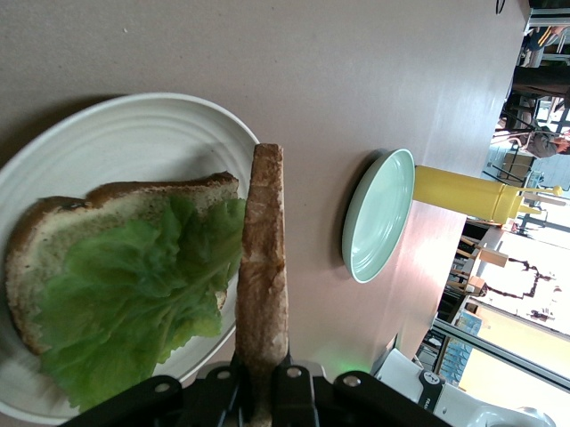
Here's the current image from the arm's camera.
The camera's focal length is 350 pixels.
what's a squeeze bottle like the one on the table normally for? It's normally used to store and dispense sauces or condiments such as mustard.
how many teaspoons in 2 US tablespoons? There are 6 teaspoons in 2 US tablespoons.
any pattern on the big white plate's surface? Yes, it has faint concentric rings or ridges around it.
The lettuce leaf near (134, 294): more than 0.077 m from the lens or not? yep
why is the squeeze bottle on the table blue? It isn't blue, the bottle on the table is yellow.
